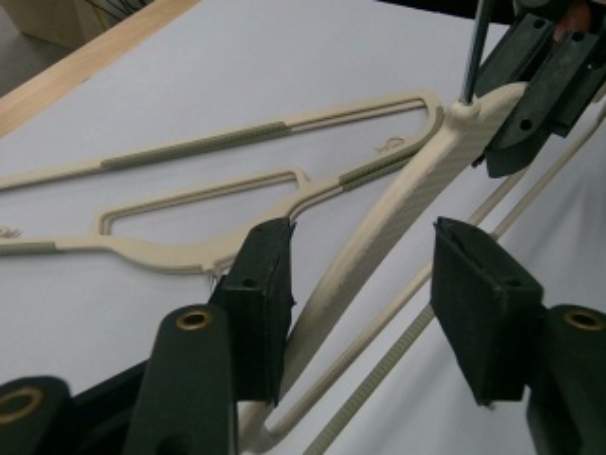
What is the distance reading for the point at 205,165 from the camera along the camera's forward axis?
13.12 inches

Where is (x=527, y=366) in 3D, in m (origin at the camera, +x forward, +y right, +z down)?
(0.073, 0.041, 0.025)

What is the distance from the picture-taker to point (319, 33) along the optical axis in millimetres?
443

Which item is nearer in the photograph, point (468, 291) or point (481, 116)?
point (468, 291)

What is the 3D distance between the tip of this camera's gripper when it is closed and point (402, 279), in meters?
0.15

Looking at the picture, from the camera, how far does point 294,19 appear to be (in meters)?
0.46

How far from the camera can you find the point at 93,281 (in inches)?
10.87

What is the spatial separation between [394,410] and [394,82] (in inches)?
11.33

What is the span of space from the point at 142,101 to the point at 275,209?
0.639 ft

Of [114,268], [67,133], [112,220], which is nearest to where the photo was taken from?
[114,268]

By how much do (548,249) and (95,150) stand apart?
35.7 centimetres

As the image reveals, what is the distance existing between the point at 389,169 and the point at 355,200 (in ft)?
0.13

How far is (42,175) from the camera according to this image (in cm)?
33.5

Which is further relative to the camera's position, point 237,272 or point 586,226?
point 586,226

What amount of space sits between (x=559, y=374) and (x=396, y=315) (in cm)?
18.6

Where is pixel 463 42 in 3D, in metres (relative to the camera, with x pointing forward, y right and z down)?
(0.410, 0.163, -0.188)

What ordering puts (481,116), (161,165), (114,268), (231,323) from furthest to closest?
(161,165) → (114,268) → (481,116) → (231,323)

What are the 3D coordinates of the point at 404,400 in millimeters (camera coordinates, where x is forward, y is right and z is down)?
(214, 54, 91)

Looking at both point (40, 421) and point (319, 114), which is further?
point (319, 114)

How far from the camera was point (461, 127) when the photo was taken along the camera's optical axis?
0.355 ft

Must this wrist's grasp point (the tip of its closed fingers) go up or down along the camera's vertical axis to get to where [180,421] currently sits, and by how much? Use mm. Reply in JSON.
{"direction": "down", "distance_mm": 16}

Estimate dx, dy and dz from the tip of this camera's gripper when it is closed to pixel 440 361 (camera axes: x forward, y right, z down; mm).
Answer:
(111, 62, 67)

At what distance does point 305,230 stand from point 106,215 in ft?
0.48

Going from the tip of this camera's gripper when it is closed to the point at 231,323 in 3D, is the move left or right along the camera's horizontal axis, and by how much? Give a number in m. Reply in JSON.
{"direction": "left", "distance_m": 0.027}

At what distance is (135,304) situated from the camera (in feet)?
0.86

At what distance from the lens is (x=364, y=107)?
1.147ft

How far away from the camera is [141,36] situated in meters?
0.51
